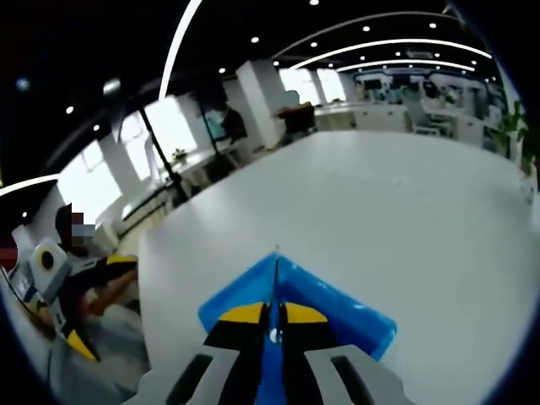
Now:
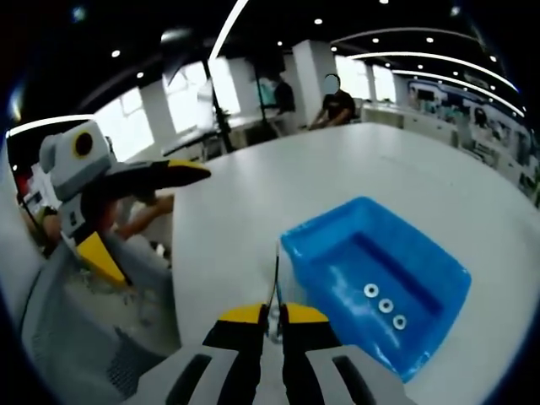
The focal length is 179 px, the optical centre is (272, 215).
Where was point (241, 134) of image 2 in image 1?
[201, 171]
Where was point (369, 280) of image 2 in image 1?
hidden
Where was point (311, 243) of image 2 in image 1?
[231, 304]
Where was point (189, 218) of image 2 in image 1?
[150, 283]
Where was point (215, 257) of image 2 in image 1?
[171, 319]
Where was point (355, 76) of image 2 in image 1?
[301, 84]
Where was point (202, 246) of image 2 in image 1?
[161, 310]
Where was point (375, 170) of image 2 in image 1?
[312, 195]
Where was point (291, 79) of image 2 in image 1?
[238, 105]
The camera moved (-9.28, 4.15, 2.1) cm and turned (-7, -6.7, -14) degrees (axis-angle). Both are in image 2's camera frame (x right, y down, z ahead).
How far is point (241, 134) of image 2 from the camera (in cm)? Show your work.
Match in image 1: (201, 171)
Lens distortion: too large to triangulate
Estimated depth ≈ 242.8 cm
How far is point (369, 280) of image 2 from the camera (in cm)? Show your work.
Match in image 1: hidden, so can't triangulate
Estimated depth ≈ 16.5 cm
